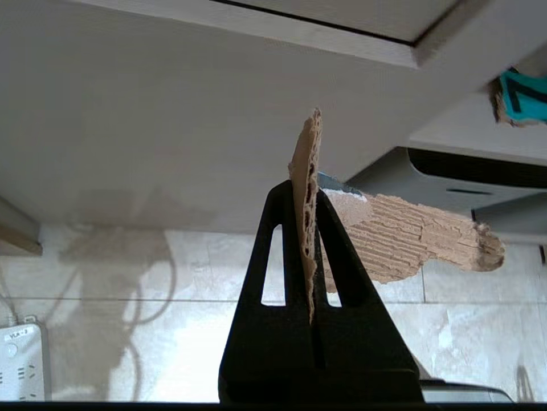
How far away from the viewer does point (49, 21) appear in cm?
17.4

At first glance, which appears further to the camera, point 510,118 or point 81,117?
point 510,118

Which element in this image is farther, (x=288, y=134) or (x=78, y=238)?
(x=78, y=238)

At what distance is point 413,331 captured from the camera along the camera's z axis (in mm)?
813

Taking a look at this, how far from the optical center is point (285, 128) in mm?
285

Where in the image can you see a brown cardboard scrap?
(411, 239)

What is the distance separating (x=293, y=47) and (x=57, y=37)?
12.1 centimetres

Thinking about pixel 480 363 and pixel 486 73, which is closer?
pixel 486 73

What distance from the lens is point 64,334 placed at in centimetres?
64.6

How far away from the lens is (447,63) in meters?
0.215

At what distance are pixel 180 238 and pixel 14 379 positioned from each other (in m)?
0.353

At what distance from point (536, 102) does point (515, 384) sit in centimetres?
74.3

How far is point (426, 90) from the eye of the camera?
0.242m

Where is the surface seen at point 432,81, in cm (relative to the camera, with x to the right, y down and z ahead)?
(9.8, -7.6, 23.2)

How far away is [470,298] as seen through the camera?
2.853 ft

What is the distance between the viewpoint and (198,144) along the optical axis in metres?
0.311

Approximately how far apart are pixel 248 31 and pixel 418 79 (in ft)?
0.360

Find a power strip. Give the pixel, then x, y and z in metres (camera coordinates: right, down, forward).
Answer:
[9, 363], at (-0.434, 0.259, 0.591)

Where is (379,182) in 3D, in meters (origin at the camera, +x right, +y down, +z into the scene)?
(0.154, -0.033, 0.544)
